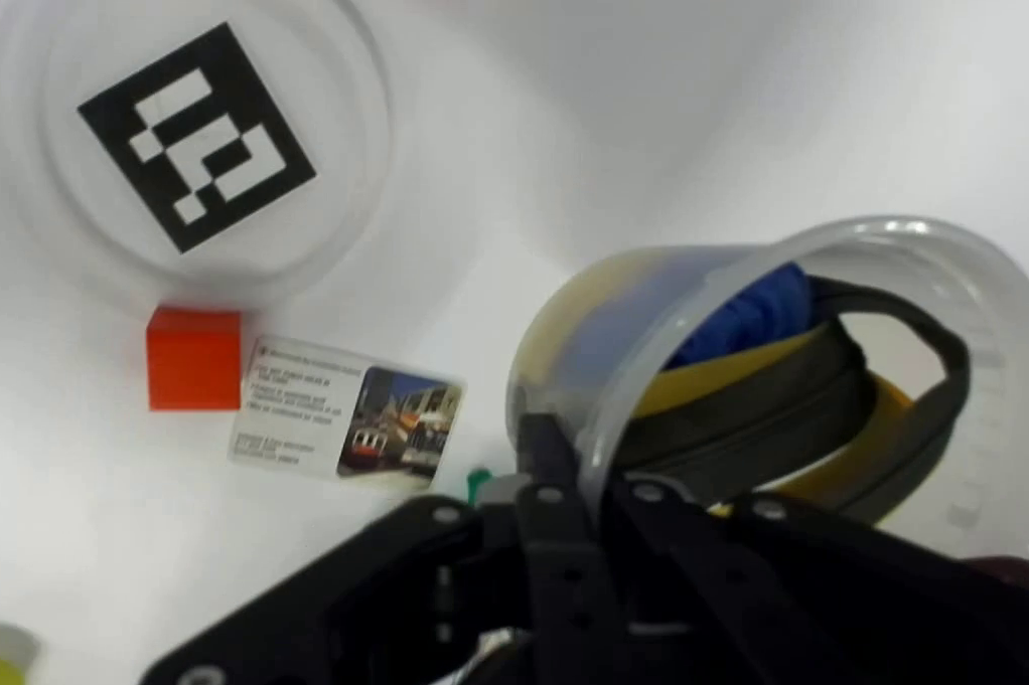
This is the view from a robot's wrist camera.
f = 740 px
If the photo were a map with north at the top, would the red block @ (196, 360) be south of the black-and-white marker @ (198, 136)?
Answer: Yes.
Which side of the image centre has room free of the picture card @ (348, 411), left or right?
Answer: Right.
